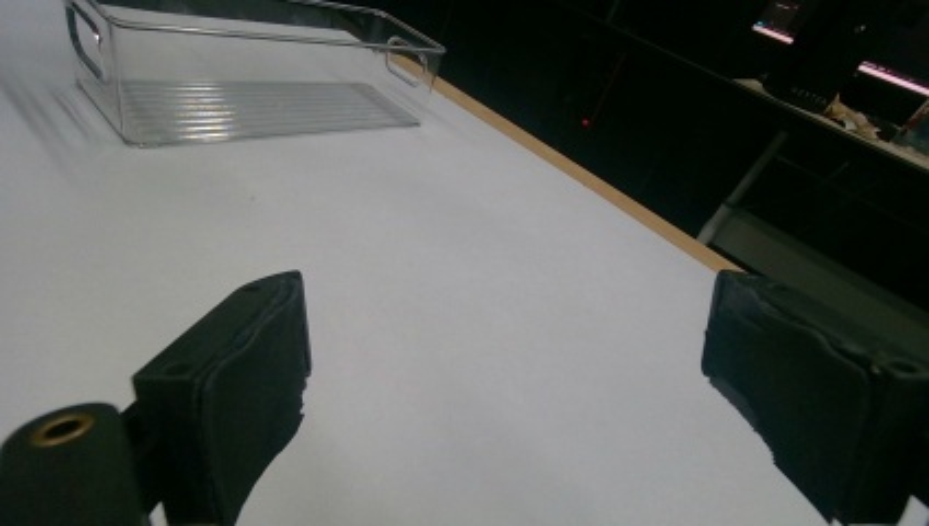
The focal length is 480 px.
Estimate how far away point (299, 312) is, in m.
0.08
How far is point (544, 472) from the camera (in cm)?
20.4
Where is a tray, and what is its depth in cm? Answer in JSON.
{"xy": [198, 58], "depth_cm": 28.9}
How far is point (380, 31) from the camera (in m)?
0.46
